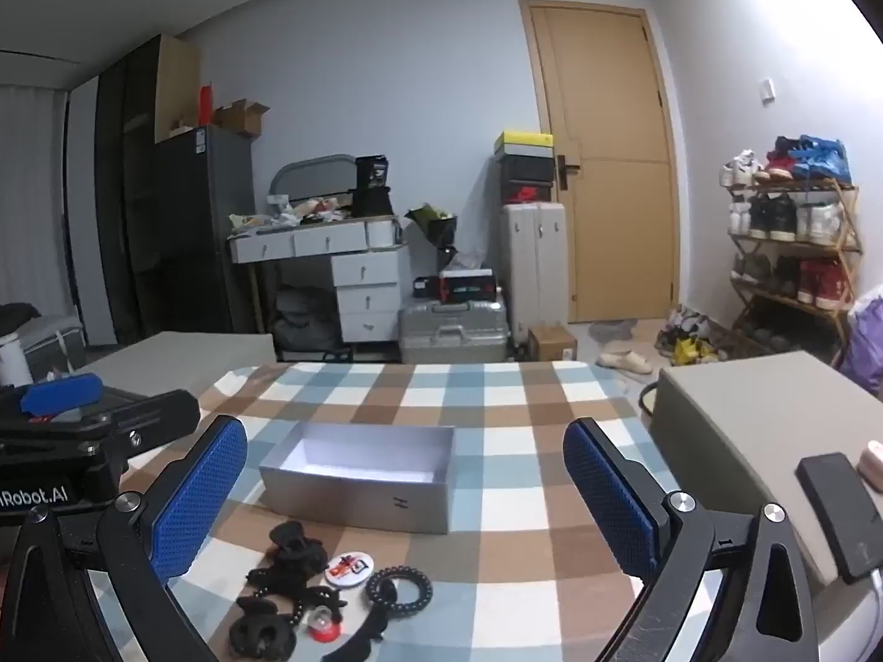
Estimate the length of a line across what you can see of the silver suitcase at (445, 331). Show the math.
Real span ≈ 47.3 cm
Edges: (399, 334), (508, 328)
Span in the image = √((508 - 399)² + (334 - 328)²) = 109 px
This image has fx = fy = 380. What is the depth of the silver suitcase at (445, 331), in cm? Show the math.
Depth = focal length × real span / span in the image = 380 × 47.3 / 109 = 164.9 cm
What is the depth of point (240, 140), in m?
2.12
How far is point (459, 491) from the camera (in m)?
0.36
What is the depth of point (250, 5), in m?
2.00
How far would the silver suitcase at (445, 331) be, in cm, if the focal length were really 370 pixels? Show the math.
Depth = focal length × real span / span in the image = 370 × 47.3 / 109 = 160.6 cm
